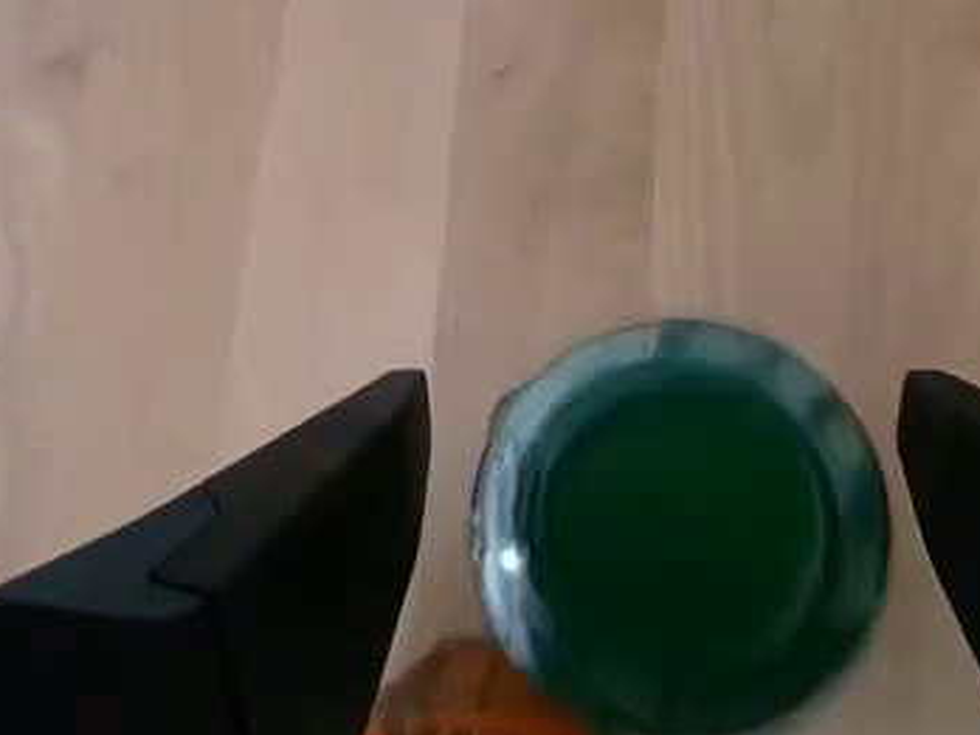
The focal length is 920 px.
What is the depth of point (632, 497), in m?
0.095
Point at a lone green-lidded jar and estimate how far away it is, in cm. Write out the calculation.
Position in the image: (677, 522)
Edge pixels: (471, 532), (888, 532)
Size in the image = 888 - 471 = 417 px
Actual size ≈ 4.3 cm
Distance from the camera = focal length × actual size / size in the image = 920 × 4.3 / 417 = 9.5 cm
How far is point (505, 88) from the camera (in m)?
0.219
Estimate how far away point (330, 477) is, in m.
0.076
